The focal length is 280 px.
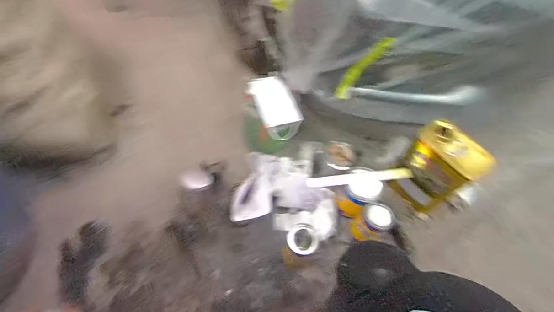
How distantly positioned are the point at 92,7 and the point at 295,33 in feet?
5.418

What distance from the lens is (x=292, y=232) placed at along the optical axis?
26.02 inches

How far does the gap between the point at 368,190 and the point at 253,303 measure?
0.422 metres

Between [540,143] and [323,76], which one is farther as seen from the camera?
[540,143]

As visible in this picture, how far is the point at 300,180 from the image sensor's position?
838mm

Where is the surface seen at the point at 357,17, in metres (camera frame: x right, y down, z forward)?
(0.172, -0.297, 0.595)

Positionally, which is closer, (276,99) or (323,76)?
(323,76)

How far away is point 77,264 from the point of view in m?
0.774

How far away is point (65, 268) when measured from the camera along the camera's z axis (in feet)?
2.440

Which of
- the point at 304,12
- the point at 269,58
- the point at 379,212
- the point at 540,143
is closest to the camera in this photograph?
the point at 304,12

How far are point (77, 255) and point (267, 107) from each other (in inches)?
26.70

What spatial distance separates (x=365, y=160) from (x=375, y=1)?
58.8cm

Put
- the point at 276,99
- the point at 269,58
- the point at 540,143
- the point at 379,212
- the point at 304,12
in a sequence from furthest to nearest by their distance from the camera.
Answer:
the point at 540,143, the point at 269,58, the point at 276,99, the point at 379,212, the point at 304,12

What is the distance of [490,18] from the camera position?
57.5cm

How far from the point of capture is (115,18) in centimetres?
172.9

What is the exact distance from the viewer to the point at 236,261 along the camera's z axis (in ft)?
2.479

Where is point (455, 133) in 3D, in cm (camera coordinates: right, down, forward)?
(45.6, -5.8, 70.8)

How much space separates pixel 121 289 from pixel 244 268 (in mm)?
312

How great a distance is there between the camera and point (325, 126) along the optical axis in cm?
105.6

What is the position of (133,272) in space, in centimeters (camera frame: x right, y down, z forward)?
(-38.2, 31.1, 73.7)

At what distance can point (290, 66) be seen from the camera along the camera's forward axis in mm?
721

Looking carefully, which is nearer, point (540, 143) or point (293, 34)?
point (293, 34)

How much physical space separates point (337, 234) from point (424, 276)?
0.791 feet
